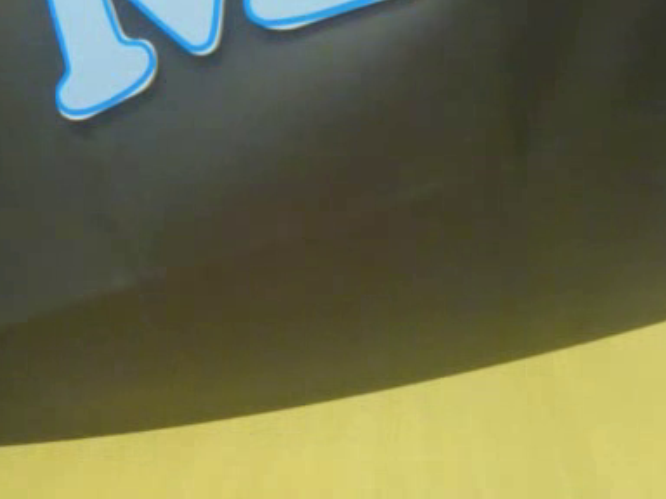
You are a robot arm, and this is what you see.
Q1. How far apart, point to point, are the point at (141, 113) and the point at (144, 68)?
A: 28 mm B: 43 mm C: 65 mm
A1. B: 43 mm

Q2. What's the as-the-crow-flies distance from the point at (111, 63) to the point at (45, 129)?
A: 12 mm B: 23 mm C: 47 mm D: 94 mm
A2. D: 94 mm

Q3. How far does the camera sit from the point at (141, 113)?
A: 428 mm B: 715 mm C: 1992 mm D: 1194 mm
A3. A: 428 mm

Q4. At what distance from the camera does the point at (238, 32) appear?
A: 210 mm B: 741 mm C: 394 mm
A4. C: 394 mm

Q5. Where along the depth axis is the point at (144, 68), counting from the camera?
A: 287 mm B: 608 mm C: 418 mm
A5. C: 418 mm

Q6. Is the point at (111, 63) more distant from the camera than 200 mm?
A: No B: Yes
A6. B: Yes

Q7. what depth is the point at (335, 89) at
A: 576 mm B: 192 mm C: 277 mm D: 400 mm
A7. D: 400 mm

